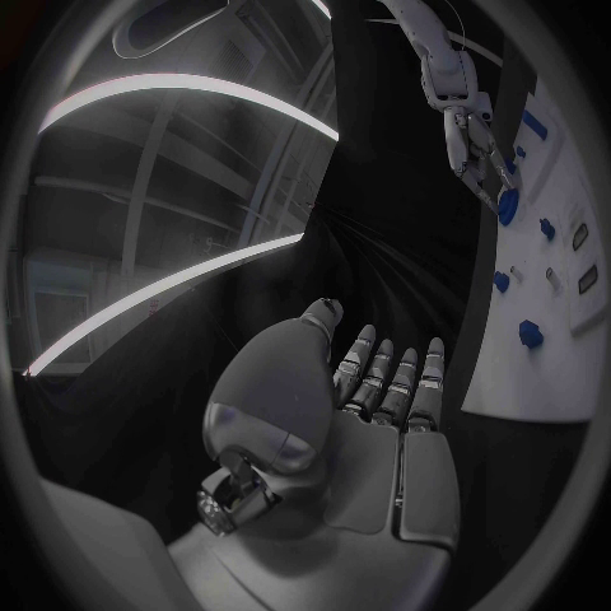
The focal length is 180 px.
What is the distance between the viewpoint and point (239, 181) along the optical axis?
6.865 feet

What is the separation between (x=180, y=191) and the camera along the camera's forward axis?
1539 millimetres

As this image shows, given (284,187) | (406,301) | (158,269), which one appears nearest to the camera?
(406,301)

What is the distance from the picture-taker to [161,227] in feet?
5.139

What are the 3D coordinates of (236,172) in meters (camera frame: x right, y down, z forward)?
(-0.983, -1.463, 1.991)

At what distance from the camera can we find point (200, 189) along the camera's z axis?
1733mm

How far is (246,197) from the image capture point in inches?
90.41

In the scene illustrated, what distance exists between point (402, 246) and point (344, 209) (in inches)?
21.84

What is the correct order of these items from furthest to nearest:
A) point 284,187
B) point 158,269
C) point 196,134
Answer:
point 284,187, point 158,269, point 196,134

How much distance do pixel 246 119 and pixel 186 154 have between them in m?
0.882

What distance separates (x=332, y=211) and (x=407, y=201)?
0.639 m

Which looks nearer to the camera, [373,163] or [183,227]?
[373,163]

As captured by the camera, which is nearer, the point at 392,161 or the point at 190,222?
the point at 392,161

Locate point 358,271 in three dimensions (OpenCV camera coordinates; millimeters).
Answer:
(327, -185, 1116)

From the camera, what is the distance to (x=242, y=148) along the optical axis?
1879 millimetres

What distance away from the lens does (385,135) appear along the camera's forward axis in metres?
1.076

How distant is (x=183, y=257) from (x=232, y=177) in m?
1.094

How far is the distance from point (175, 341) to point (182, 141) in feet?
6.026

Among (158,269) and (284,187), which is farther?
(284,187)

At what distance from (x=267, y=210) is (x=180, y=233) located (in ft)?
4.710

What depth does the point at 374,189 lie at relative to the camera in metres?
1.215

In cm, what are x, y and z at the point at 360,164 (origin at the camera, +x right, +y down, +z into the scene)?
(44.5, -96.9, 126.5)

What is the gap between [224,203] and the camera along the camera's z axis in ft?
6.847
